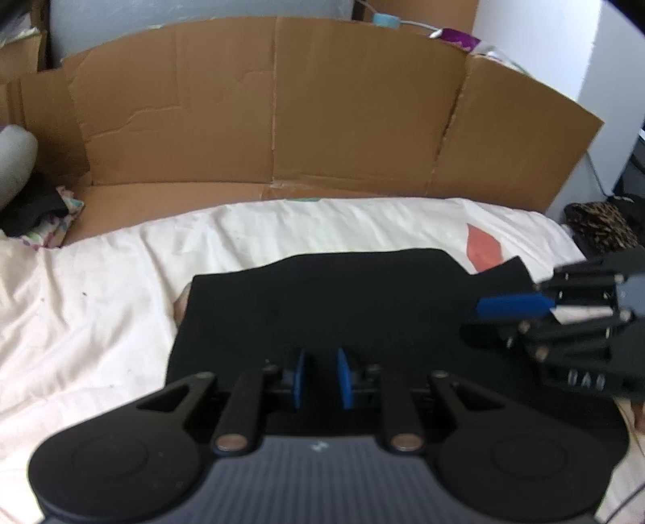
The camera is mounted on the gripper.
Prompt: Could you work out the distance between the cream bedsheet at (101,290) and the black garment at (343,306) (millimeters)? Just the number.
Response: 186

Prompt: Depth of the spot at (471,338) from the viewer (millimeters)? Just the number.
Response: 161

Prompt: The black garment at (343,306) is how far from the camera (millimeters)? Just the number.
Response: 180

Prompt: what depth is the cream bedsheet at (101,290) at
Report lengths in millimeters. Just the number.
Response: 189

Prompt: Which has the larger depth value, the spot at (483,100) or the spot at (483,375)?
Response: spot at (483,100)

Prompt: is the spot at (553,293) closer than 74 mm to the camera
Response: no

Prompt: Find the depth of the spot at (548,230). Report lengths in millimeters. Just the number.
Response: 295

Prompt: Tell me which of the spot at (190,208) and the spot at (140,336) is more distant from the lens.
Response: spot at (190,208)

